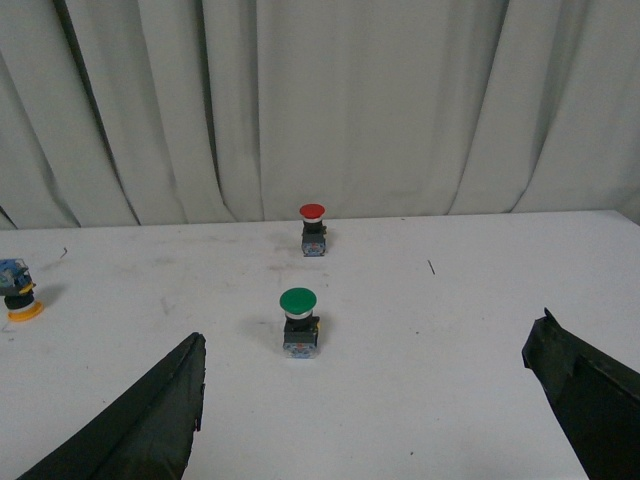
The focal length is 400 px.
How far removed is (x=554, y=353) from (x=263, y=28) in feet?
1.821

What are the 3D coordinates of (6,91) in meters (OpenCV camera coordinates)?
(-0.463, -0.226, 0.582)

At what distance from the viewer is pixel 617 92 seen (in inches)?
23.08

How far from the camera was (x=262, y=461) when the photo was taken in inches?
13.55

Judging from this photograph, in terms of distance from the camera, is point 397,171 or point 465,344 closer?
point 465,344

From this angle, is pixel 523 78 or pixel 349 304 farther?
pixel 523 78

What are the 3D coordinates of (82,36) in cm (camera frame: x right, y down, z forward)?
(-32.5, -28.5, 53.8)

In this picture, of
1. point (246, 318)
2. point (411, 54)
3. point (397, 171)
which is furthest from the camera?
point (397, 171)

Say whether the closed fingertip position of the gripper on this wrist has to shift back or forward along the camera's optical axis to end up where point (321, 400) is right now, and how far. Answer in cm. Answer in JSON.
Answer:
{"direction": "forward", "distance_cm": 29.5}

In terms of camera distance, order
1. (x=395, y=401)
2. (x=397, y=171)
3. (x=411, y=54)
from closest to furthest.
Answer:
(x=395, y=401), (x=411, y=54), (x=397, y=171)

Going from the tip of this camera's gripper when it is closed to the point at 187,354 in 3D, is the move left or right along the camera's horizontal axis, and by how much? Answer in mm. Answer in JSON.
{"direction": "left", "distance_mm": 37}

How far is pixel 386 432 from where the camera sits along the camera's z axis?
0.364m

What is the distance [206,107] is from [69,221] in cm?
35.4

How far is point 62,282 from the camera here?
0.585 m

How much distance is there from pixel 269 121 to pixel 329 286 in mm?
265

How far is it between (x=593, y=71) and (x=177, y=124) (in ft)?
2.009

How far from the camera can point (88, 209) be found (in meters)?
0.707

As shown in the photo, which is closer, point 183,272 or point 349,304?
point 349,304

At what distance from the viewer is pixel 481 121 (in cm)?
60.7

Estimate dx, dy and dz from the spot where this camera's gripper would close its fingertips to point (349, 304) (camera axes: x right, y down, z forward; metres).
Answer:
(0.030, 0.055, 0.420)

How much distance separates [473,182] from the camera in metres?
0.673

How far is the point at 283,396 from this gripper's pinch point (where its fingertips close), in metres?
0.331

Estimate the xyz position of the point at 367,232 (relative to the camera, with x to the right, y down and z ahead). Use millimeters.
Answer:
(80, -21, 679)

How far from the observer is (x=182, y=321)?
503 millimetres

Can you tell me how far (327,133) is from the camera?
0.620m

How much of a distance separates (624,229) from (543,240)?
156 mm

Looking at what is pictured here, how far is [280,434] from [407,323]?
203 millimetres
